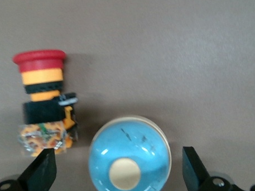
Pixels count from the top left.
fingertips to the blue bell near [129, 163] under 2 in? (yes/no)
yes

